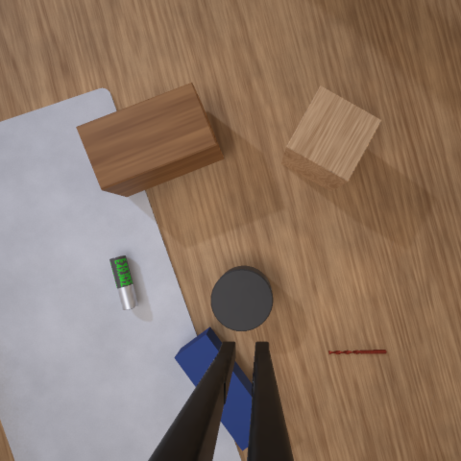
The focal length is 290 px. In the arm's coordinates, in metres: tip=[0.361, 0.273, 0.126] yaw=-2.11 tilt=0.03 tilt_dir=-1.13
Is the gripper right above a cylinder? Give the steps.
Cylinder: pixel (242, 299)
Where the gripper would land: (251, 305)
Gap right in the image: about -0.008 m
Gap up in the image: about 0.005 m
Image right, in the arm's axes = (cos(yaw), sin(yaw)) = (cos(-2.11), sin(-2.11)) = (-0.513, -0.858)
Image up, in the arm's axes = (-sin(yaw), cos(yaw)) = (0.858, -0.513)
Move = gap right * image right + gap up * image up = -0.008 * (-0.513, -0.858) + 0.005 * (0.858, -0.513) = (0.008, 0.004) m
Target = tip + move = (0.361, 0.273) + (0.008, 0.004) = (0.369, 0.277) m
Length of the move = sqrt(0.008^2 + 0.004^2) = 0.009 m
Lined up (within 0.02 m)? 0.009 < 0.02, so yes
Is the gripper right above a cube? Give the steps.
Cube: pixel (329, 140)
Where the gripper would land: (251, 305)
Gap right in the image: about 0.063 m
Gap up in the image: about 0.140 m
Image right, in the arm's axes = (cos(yaw), sin(yaw)) = (cos(-2.11), sin(-2.11)) = (-0.513, -0.858)
Image up, in the arm's axes = (-sin(yaw), cos(yaw)) = (0.858, -0.513)
Move = gap right * image right + gap up * image up = 0.063 * (-0.513, -0.858) + 0.140 * (0.858, -0.513) = (0.088, -0.126) m
Target = tip + move = (0.361, 0.273) + (0.088, -0.126) = (0.449, 0.147) m
Length of the move = sqrt(0.088^2 + (-0.126)^2) = 0.154 m
Lined up (within 0.02 m)? 0.154 >= 0.02, so no
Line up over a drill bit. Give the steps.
Drill bit: pixel (359, 351)
Where the gripper would land: (251, 305)
Gap right in the image: about 0.108 m
Gap up in the image: about -0.053 m
Image right, in the arm's axes = (cos(yaw), sin(yaw)) = (cos(-2.11), sin(-2.11)) = (-0.513, -0.858)
Image up, in the arm's axes = (-sin(yaw), cos(yaw)) = (0.858, -0.513)
Move = gap right * image right + gap up * image up = 0.108 * (-0.513, -0.858) + (-0.053) * (0.858, -0.513) = (-0.101, -0.065) m
Target = tip + move = (0.361, 0.273) + (-0.101, -0.065) = (0.260, 0.208) m
Length of the move = sqrt((-0.101)^2 + (-0.065)^2) = 0.120 m
Already lined up (within 0.02 m)? 0.120 >= 0.02, so no
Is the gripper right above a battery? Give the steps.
Battery: pixel (124, 282)
Where the gripper would land: (251, 305)
Gap right in the image: about -0.118 m
Gap up in the image: about 0.017 m
Image right, in the arm's axes = (cos(yaw), sin(yaw)) = (cos(-2.11), sin(-2.11)) = (-0.513, -0.858)
Image up, in the arm's axes = (-sin(yaw), cos(yaw)) = (0.858, -0.513)
Move = gap right * image right + gap up * image up = -0.118 * (-0.513, -0.858) + 0.017 * (0.858, -0.513) = (0.075, 0.093) m
Target = tip + move = (0.361, 0.273) + (0.075, 0.093) = (0.436, 0.366) m
Length of the move = sqrt(0.075^2 + 0.093^2) = 0.119 m
Lined up (within 0.02 m)? 0.119 >= 0.02, so no
